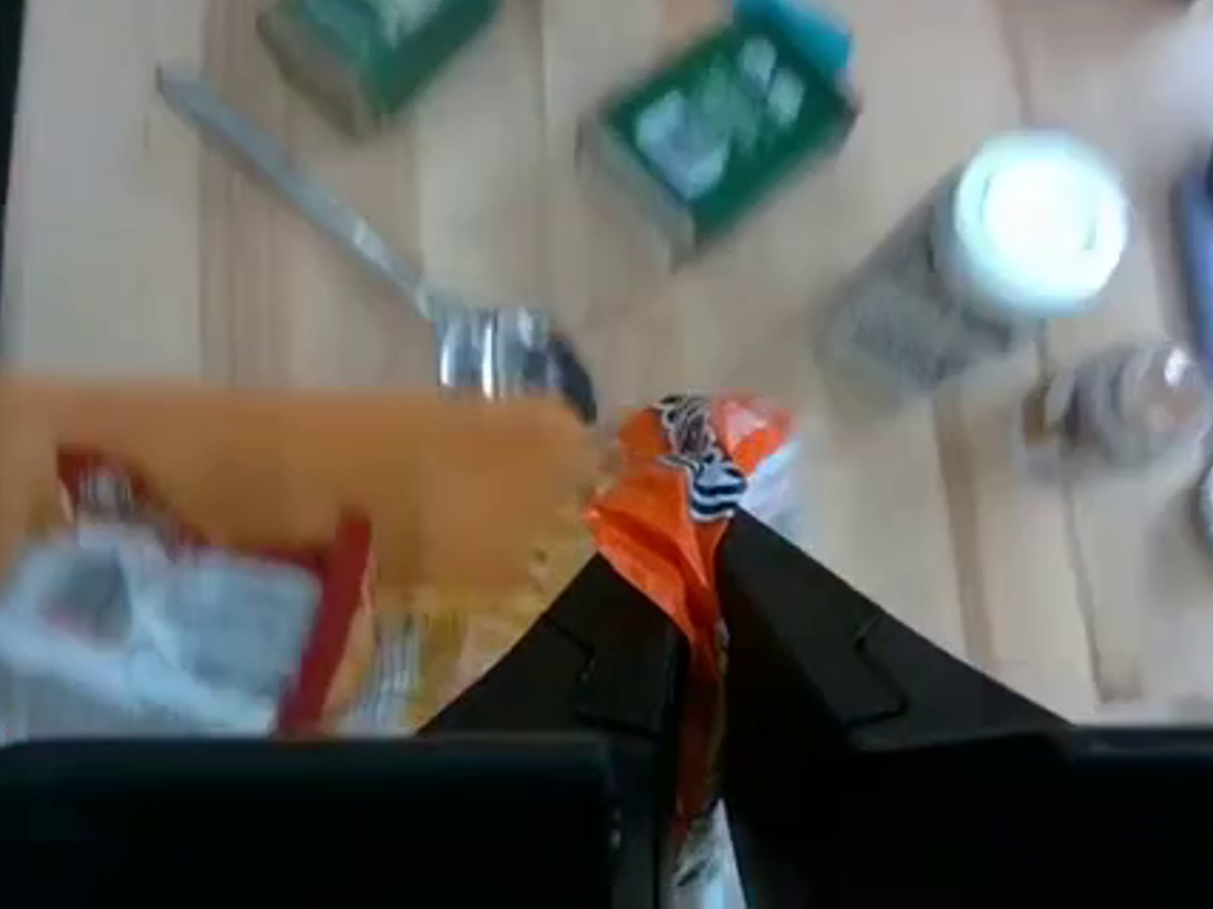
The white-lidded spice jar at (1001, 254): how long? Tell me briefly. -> Along its longest axis, the white-lidded spice jar at (1001, 254) measures 9.1cm.
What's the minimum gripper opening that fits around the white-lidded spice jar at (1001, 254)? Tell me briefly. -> The real width of the white-lidded spice jar at (1001, 254) is roughly 4.4cm.
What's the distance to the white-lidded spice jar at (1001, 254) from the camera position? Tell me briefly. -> Measured from the camera, the white-lidded spice jar at (1001, 254) is 22.8cm away.
